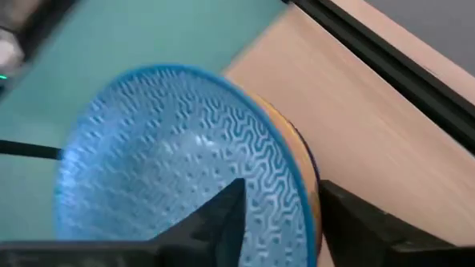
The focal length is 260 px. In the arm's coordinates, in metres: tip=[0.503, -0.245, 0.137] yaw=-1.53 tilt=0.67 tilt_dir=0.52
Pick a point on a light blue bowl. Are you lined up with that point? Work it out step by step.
Light blue bowl: pixel (173, 135)
Where the gripper would land if it went straight down: (283, 189)
Gap right in the picture: about -0.048 m
Gap up in the picture: about 0.025 m
Picture right, in the arm's axes = (cos(yaw), sin(yaw)) = (cos(-1.53), sin(-1.53)) = (0.041, -0.999)
Picture up, in the arm's axes = (-sin(yaw), cos(yaw)) = (0.999, 0.041)
Move = gap right * picture right + gap up * picture up = -0.048 * (0.041, -0.999) + 0.025 * (0.999, 0.041) = (0.023, 0.049) m
Target = tip + move = (0.503, -0.245) + (0.023, 0.049) = (0.526, -0.196) m
Length of the move = sqrt(0.023^2 + 0.049^2) = 0.054 m
Lined up (within 0.02 m)? 0.054 >= 0.02, so no
